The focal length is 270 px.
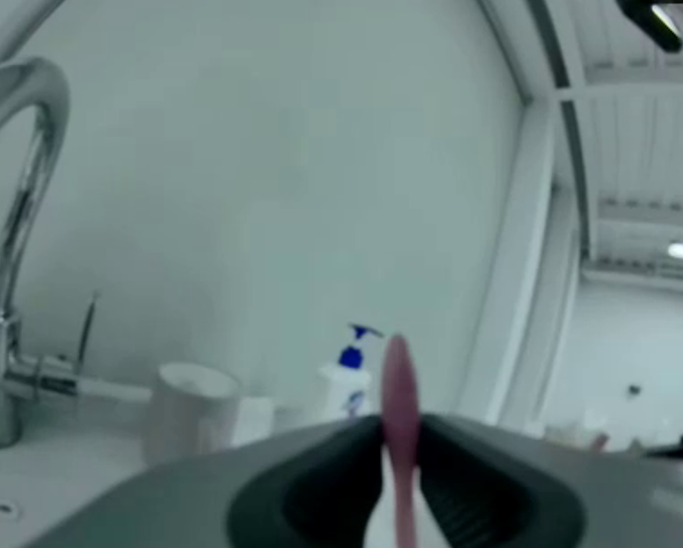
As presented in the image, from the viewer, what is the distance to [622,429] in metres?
2.01

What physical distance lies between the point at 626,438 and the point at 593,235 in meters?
2.75

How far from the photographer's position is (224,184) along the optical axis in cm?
41.0

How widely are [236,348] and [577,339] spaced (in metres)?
4.13

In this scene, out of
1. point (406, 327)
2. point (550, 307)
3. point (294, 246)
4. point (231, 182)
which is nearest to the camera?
point (231, 182)

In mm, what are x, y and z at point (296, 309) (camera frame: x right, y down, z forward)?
(-86, 66, 516)

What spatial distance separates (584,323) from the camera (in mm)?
2752

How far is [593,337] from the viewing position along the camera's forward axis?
2620mm

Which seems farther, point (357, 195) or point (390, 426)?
point (357, 195)

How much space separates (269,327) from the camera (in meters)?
0.48

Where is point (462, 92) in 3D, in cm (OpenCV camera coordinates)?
(40.6, -66.4, 81.0)

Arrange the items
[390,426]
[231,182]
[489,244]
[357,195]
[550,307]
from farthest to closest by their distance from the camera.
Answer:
[550,307] → [489,244] → [357,195] → [231,182] → [390,426]

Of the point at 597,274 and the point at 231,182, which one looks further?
the point at 597,274

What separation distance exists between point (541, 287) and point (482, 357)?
1.18 metres

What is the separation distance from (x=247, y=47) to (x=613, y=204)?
11.042 ft

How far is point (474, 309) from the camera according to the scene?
103.6 cm

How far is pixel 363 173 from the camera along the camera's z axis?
0.58 meters

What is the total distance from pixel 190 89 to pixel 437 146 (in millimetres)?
656

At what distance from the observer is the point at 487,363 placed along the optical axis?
1022 millimetres

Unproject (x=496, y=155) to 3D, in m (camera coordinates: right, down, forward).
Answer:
(0.679, -0.548, 1.042)

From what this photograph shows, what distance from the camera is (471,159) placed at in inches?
35.00

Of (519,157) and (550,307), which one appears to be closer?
(519,157)

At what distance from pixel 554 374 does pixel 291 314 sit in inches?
112.68
